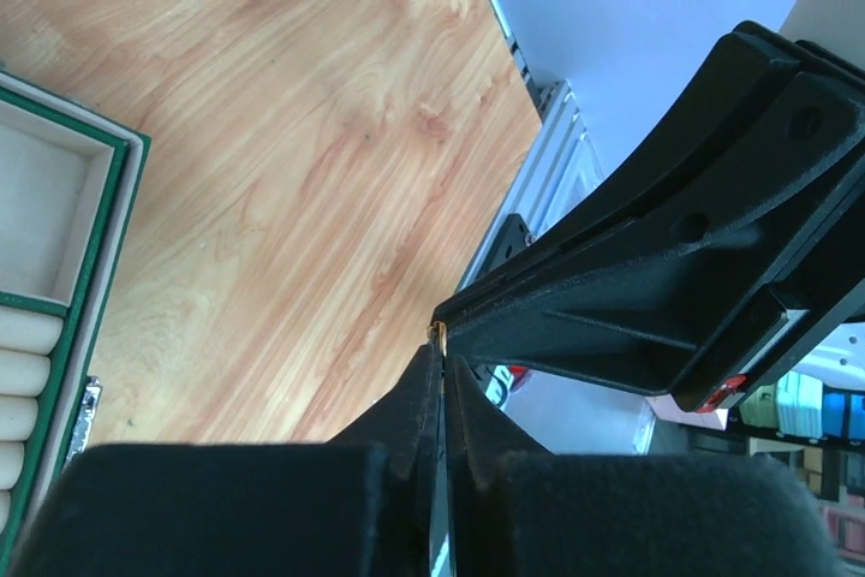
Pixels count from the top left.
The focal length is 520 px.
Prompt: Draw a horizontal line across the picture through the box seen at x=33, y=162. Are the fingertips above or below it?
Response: In the picture, the fingertips are below the box seen at x=33, y=162.

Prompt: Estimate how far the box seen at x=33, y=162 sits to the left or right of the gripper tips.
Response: My estimate is 15.1 cm left.

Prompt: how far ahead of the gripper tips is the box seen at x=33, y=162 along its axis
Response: Roughly 7.2 cm ahead of the tips.

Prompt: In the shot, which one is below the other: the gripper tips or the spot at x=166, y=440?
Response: The spot at x=166, y=440 appears below the gripper tips in the shot.

